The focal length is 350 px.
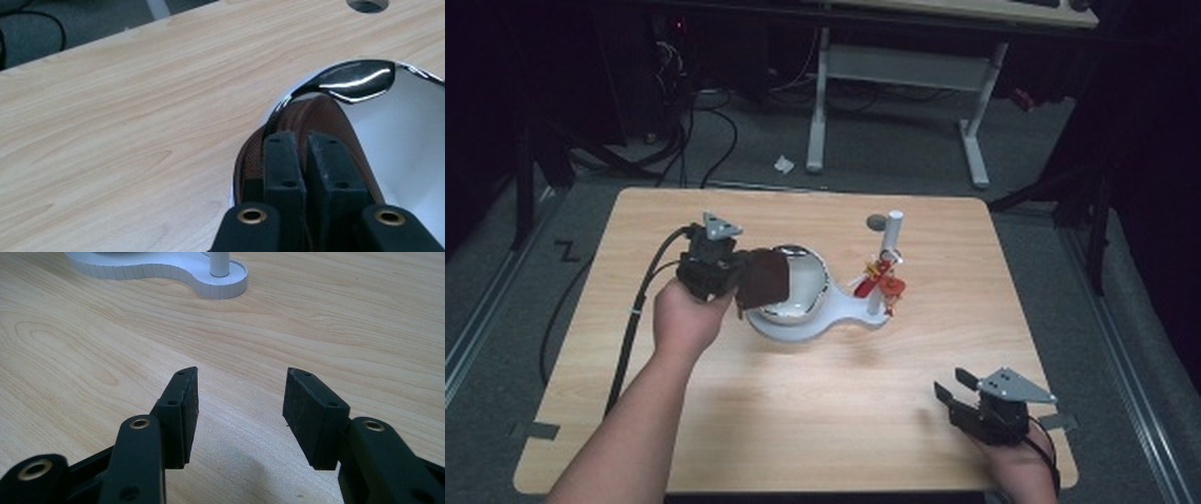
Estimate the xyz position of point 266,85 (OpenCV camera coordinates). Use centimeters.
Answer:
(4.3, -3.9, 33.5)

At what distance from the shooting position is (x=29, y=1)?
5.516ft

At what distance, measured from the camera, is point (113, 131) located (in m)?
0.321

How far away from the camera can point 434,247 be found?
0.056 metres

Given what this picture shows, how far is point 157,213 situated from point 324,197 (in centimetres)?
21.2

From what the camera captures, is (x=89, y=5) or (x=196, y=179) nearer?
(x=196, y=179)

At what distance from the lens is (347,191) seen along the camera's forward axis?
7.3cm

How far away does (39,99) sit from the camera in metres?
0.354

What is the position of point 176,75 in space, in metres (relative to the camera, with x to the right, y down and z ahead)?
(-0.043, -0.050, 0.355)

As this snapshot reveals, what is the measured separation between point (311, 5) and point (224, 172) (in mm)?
235

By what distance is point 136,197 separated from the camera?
279 millimetres

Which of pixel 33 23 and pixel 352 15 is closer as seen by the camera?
pixel 352 15

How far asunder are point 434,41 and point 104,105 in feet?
1.112

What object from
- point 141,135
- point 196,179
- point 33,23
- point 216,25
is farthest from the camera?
point 33,23

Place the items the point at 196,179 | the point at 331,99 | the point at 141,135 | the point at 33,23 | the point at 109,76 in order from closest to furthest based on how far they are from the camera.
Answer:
1. the point at 331,99
2. the point at 196,179
3. the point at 141,135
4. the point at 109,76
5. the point at 33,23

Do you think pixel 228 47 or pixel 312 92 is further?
pixel 228 47

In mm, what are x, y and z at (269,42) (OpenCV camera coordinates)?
(50, -88, 370)

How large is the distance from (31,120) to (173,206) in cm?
16.5

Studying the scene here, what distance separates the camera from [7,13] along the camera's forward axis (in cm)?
163.7

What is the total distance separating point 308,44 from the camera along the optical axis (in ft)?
1.191

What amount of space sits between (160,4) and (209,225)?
1.454 m

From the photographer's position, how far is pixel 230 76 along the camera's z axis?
0.347 meters
